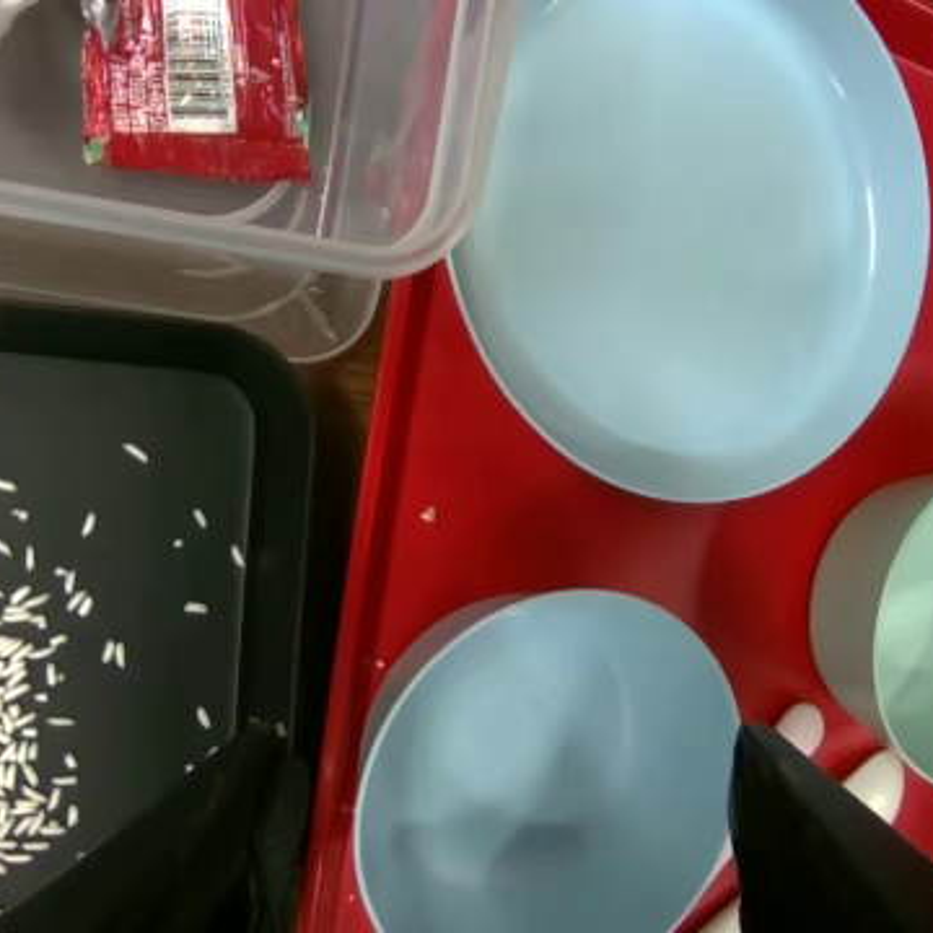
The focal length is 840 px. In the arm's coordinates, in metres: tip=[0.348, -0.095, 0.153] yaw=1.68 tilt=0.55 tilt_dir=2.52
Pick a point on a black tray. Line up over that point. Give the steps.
Black tray: at (172, 387)
Going straight down, the gripper lands at: (314, 567)
Gap right in the picture ≈ -0.035 m
Gap up in the picture ≈ 0.048 m
Picture right, in the arm's axes = (cos(yaw), sin(yaw)) = (cos(1.68), sin(1.68)) = (-0.109, 0.994)
Picture up, in the arm's axes = (-sin(yaw), cos(yaw)) = (-0.994, -0.109)
Move = gap right × picture right + gap up × picture up = -0.035 × (-0.109, 0.994) + 0.048 × (-0.994, -0.109) = (-0.044, -0.040) m
Target = tip + move = (0.348, -0.095) + (-0.044, -0.040) = (0.304, -0.135) m
Distance to move = √((-0.044)² + (-0.040)²) = 0.059 m
Lined up to begin with (within 0.02 m)? 0.059 ≥ 0.02, so no
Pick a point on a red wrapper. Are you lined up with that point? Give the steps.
Red wrapper: at (195, 86)
Going straight down, the gripper lands at: (314, 567)
Gap right in the picture ≈ -0.029 m
Gap up in the picture ≈ 0.124 m
Picture right, in the arm's axes = (cos(yaw), sin(yaw)) = (cos(1.68), sin(1.68)) = (-0.109, 0.994)
Picture up, in the arm's axes = (-sin(yaw), cos(yaw)) = (-0.994, -0.109)
Move = gap right × picture right + gap up × picture up = -0.029 × (-0.109, 0.994) + 0.124 × (-0.994, -0.109) = (-0.120, -0.042) m
Target = tip + move = (0.348, -0.095) + (-0.120, -0.042) = (0.228, -0.137) m
Distance to move = √((-0.120)² + (-0.042)²) = 0.127 m
Lined up (within 0.02 m)? 0.127 ≥ 0.02, so no
